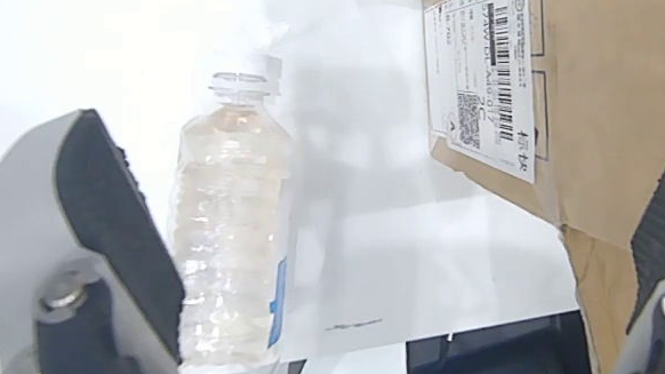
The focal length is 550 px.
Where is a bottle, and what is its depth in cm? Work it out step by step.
Pixel: (229, 225)
Edges: (174, 224), (287, 229)
Size in pixels = sqrt((287 - 174)^2 + (229 - 224)^2) = 113 px
Actual size ≈ 6.1 cm
Distance from the camera = focal length * actual size / size in pixels = 550 * 6.1 / 113 = 29.7 cm
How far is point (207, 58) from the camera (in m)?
0.312
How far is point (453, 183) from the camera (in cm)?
35.9
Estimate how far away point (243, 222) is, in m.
0.293
